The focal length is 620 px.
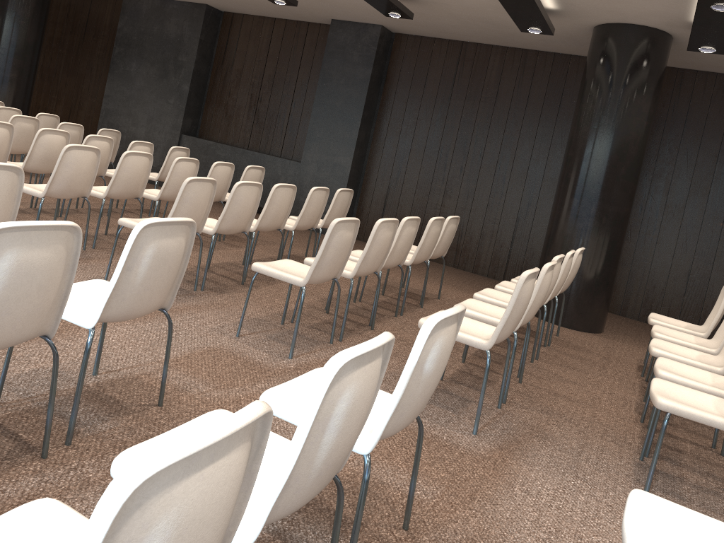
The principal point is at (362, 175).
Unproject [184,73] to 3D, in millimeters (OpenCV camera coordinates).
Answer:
(-2975, -1712, 10410)

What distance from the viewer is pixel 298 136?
32.4ft

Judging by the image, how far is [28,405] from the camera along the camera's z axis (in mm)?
2573

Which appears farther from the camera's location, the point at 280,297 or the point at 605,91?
the point at 605,91

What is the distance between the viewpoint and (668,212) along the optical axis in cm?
758

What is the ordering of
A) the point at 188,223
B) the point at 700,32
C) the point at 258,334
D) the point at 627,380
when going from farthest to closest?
the point at 700,32
the point at 627,380
the point at 258,334
the point at 188,223

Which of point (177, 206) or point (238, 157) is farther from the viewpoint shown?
point (238, 157)

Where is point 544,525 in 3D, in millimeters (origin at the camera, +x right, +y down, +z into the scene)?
(742, 1421, 2517)

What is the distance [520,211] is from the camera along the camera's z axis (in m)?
8.34

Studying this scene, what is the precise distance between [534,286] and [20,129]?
20.1 ft

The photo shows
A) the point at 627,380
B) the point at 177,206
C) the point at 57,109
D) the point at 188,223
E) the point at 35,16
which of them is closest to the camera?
the point at 188,223

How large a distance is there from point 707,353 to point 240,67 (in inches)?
319

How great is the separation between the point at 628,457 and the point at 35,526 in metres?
3.13

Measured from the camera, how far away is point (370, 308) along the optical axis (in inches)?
212

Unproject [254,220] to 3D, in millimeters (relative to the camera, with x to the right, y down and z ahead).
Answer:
(-1011, 420, 5851)

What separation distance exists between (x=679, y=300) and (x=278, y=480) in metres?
7.40

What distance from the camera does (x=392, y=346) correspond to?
1.62 metres

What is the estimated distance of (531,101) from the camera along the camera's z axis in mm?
8355

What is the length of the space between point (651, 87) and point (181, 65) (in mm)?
7360

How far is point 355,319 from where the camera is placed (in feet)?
16.2

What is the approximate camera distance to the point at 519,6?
5653 mm

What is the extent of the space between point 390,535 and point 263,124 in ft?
27.5

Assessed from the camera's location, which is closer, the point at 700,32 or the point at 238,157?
the point at 700,32
